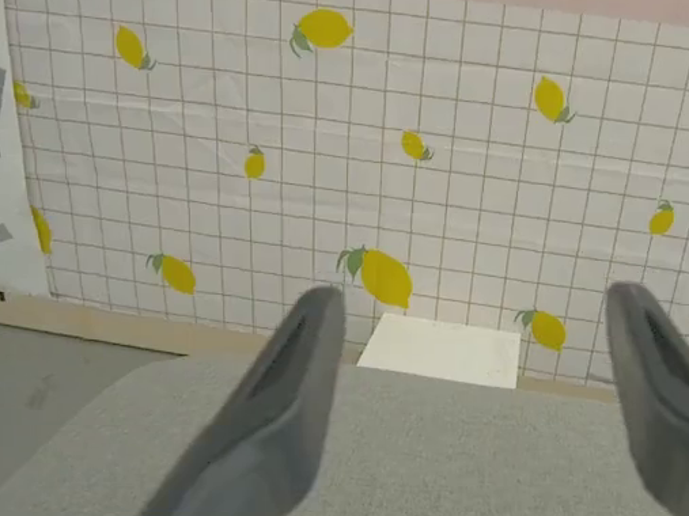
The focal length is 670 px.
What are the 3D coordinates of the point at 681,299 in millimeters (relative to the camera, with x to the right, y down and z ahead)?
(483, 58, 893)

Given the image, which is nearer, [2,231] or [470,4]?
[470,4]

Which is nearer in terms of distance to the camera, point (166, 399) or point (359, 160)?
point (166, 399)

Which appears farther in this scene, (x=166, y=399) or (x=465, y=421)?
(x=166, y=399)

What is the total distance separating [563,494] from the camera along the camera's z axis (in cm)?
37.9

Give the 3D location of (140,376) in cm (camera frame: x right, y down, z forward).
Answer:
(-15.5, 9.1, 53.9)

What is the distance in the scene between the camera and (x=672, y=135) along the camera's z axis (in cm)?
82.0

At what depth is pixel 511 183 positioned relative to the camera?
90.4cm

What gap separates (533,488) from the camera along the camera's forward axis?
38.4 cm

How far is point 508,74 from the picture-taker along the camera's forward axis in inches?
33.44

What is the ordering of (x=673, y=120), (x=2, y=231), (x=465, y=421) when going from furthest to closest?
(x=2, y=231), (x=673, y=120), (x=465, y=421)

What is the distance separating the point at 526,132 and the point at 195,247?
0.543 metres

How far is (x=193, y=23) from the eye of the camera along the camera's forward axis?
0.940 meters

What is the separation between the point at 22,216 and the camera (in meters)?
1.144

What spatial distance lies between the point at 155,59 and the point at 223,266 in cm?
32.1

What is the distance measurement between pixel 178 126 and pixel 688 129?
714 mm

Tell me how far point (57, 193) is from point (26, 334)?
0.296 m

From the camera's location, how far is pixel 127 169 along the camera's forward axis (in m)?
1.060

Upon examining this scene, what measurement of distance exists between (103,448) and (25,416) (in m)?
0.678

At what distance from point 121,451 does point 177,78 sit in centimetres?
66.0

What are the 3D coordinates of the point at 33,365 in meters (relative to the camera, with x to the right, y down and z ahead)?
(-0.502, 0.175, 1.158)

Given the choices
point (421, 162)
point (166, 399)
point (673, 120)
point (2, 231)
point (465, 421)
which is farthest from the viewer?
point (2, 231)

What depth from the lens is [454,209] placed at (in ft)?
3.088
